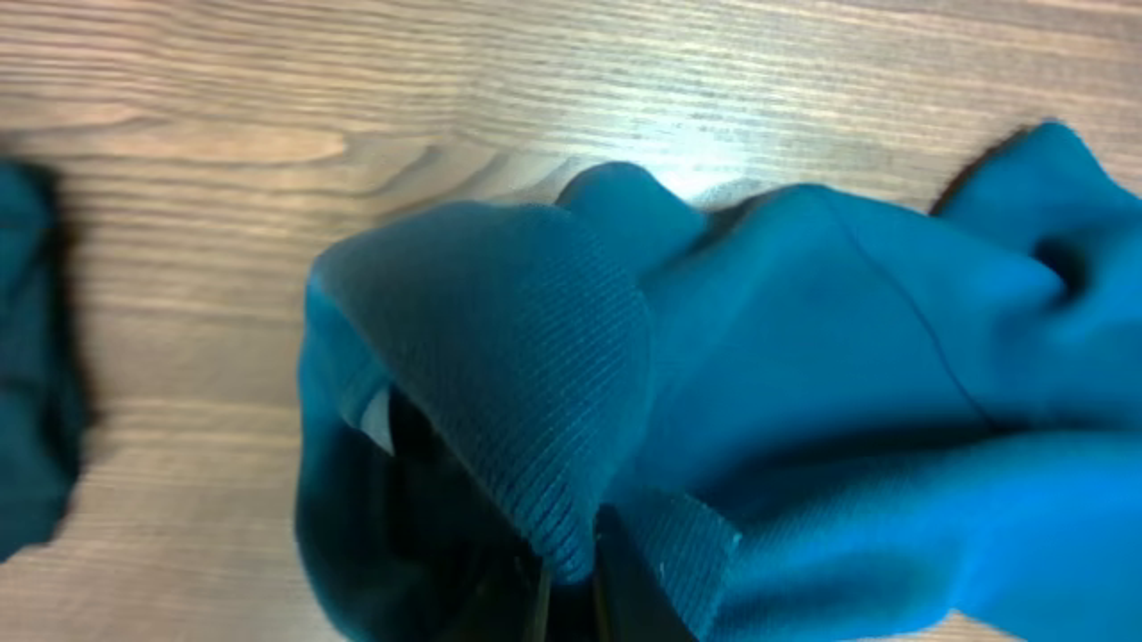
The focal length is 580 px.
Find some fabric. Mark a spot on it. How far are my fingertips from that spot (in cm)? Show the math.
Where the fingertips would meet: pixel (567, 527), depth ≈ 9.5 cm
Fabric: pixel (41, 400), depth ≈ 21.9 cm
Ahead = object depth − fingertip depth = 21.9 − 9.5 = 12.4 cm
Right of the fingertips ≈ -20.1 cm
Down from the fingertips ≈ -0.4 cm
Total distance = √(ahead² + right² + down²) = √(12.4² + (-20.1)² + (-0.4)²) = 23.6 cm
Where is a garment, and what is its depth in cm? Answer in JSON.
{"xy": [818, 373], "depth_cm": 26.0}
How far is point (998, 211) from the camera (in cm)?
27.7
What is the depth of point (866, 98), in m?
0.268
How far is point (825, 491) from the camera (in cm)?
23.6
